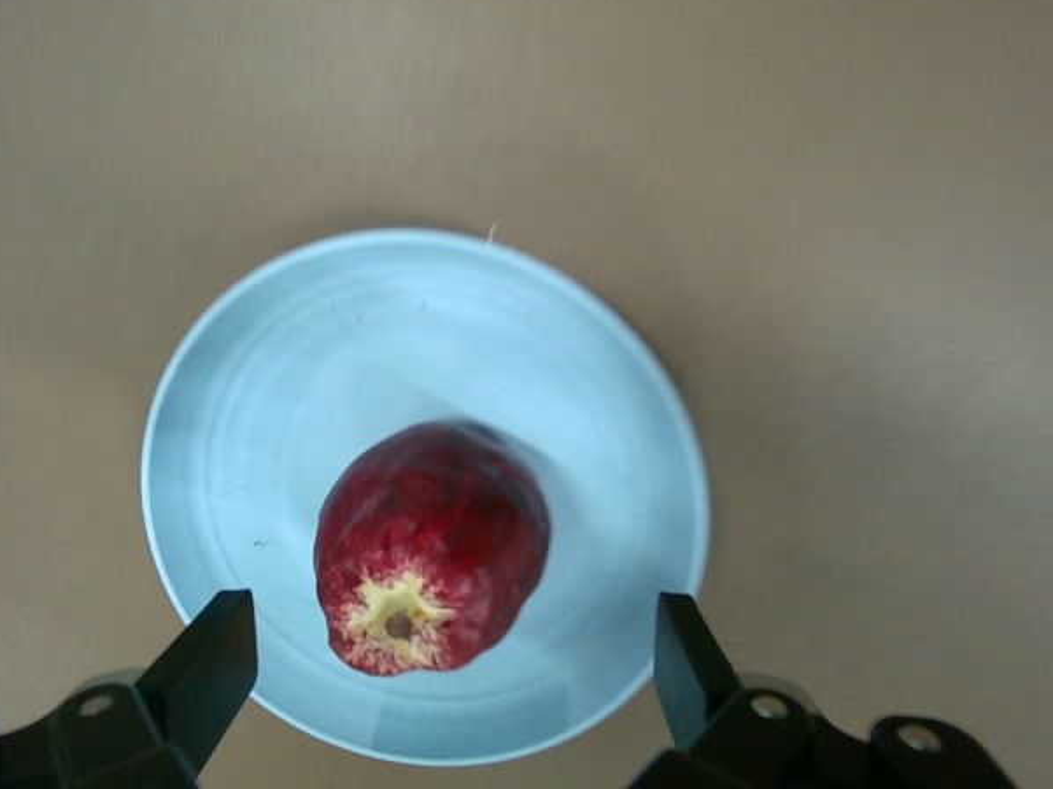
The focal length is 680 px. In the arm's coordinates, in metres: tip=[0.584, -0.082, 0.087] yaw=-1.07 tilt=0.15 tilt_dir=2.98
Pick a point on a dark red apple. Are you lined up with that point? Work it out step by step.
Dark red apple: pixel (435, 547)
Going straight down, the gripper lands at: (461, 611)
Offset right in the picture: about -0.006 m
Offset up in the picture: about 0.016 m
Picture right, in the arm's axes = (cos(yaw), sin(yaw)) = (cos(-1.07), sin(-1.07)) = (0.480, -0.877)
Picture up, in the arm's axes = (-sin(yaw), cos(yaw)) = (0.877, 0.480)
Move = offset right * picture right + offset up * picture up = -0.006 * (0.480, -0.877) + 0.016 * (0.877, 0.480) = (0.011, 0.013) m
Target = tip + move = (0.584, -0.082) + (0.011, 0.013) = (0.595, -0.069) m
Length of the move = sqrt(0.011^2 + 0.013^2) = 0.017 m
Lined up (within 0.02 m)? 0.017 < 0.02, so yes
